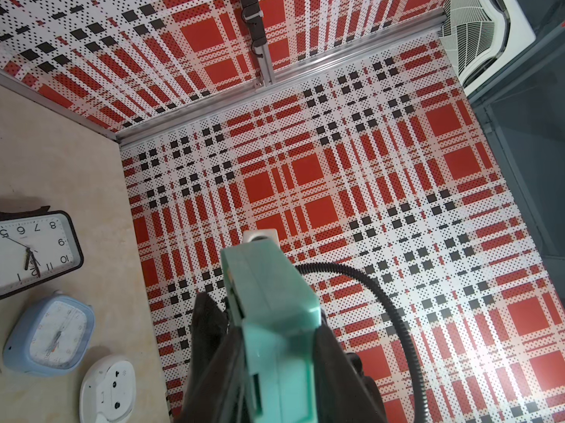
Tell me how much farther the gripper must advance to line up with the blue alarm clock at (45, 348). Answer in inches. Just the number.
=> 6.5
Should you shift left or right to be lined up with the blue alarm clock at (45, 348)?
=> left
